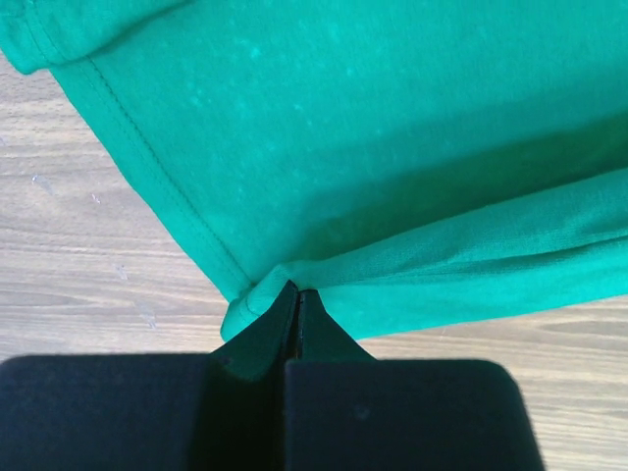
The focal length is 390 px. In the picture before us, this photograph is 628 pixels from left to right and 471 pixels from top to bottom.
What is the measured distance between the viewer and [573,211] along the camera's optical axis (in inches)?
5.27

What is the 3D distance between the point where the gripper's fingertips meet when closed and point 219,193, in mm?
61

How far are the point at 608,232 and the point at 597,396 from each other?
0.136m

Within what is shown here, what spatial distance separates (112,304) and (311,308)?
0.179 meters

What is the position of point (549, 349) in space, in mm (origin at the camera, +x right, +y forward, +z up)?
(124, 203, -58)

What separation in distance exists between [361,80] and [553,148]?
0.076 meters

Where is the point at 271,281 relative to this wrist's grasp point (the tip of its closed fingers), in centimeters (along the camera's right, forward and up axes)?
(-1.4, 2.4, 0.0)

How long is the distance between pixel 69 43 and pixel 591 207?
189mm

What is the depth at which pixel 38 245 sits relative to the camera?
0.216m

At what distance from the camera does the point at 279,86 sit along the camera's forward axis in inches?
5.64

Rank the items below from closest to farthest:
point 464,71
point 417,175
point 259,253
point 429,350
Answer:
1. point 464,71
2. point 417,175
3. point 259,253
4. point 429,350

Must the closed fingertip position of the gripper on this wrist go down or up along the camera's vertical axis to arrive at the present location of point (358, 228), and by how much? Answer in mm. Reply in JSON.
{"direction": "up", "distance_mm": 24}

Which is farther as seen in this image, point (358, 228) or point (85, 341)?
point (85, 341)

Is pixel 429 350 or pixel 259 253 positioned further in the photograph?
pixel 429 350

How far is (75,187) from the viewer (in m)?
0.188

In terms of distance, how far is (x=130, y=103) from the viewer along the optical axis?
6.10 inches

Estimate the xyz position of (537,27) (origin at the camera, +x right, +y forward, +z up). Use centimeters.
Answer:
(7.0, 12.0, 6.7)

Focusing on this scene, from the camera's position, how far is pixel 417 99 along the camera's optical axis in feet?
0.454

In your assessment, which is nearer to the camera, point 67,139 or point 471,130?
point 471,130

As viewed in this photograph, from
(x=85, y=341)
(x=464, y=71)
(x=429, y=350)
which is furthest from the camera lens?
(x=85, y=341)

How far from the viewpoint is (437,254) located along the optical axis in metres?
0.148

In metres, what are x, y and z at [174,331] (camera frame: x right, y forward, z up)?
(-0.091, 0.243, -0.058)

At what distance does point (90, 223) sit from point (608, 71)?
0.232m

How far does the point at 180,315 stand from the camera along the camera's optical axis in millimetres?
234

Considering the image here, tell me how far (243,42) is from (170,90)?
36mm

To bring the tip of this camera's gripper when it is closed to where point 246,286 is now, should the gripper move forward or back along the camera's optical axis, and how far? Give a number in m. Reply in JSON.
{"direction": "forward", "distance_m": 0.057}

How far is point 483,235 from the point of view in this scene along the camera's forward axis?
14.1 centimetres
